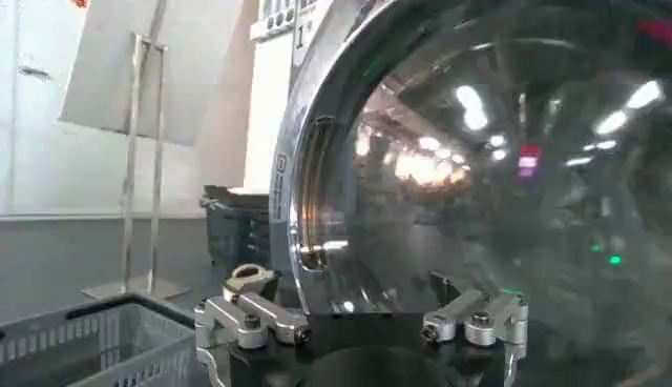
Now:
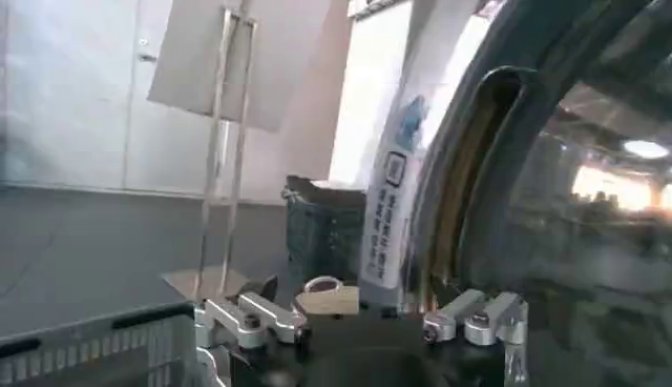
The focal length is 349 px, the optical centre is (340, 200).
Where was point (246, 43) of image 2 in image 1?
[157, 66]
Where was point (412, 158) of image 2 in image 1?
[289, 155]
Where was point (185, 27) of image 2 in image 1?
[96, 52]
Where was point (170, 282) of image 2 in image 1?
[92, 294]
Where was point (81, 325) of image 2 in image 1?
[38, 317]
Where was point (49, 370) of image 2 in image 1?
[13, 357]
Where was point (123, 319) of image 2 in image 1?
[75, 310]
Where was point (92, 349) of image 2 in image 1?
[50, 337]
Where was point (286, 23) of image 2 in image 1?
[194, 48]
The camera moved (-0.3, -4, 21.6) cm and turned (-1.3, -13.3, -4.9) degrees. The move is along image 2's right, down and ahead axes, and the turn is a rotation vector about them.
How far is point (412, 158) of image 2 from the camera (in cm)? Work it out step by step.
Match in image 1: (289, 155)
Lens distortion: small
Corrected for the turn = (289, 155) rotated by (1.3, 13.3, 4.9) degrees = (375, 146)
Disparity in x = 375 - 412 = -37 px
Pixels from centre = 375 - 340 = 35 px
Depth = (focal length × move right - pixels from centre × move ahead) / disparity = (349 × (-0.3) - 35 × 21.6) / (-37) = (-104.7 - 756) / (-37) = -860.7 / (-37) = 23.3 cm
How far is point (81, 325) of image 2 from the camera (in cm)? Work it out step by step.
Match in image 1: (38, 317)
Lens distortion: small
Corrected for the turn = (38, 317) rotated by (1.3, 13.3, 4.9) degrees = (152, 273)
Disparity in x = 152 - 81 = 71 px
Pixels from centre = 152 - 340 = -188 px
Depth = (focal length × move right - pixels from centre × move ahead) / disparity = (349 × (-0.3) - (-188) × 21.6) / 71 = (-104.7 - (-4060.8)) / 71 = 3956.1 / 71 = 55.7 cm
